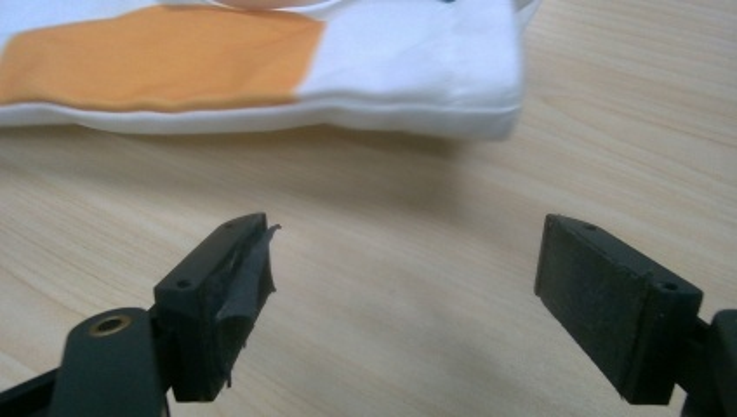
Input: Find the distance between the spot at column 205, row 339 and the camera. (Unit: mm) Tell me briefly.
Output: Depth: 66 millimeters.
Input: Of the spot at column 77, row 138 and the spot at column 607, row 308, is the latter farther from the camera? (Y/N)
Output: N
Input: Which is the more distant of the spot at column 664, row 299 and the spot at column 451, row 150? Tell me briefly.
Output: The farther one is the spot at column 451, row 150.
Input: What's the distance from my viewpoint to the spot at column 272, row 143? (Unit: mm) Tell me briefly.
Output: 227 millimeters or so.
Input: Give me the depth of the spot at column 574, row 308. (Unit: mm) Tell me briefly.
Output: About 86 millimeters.
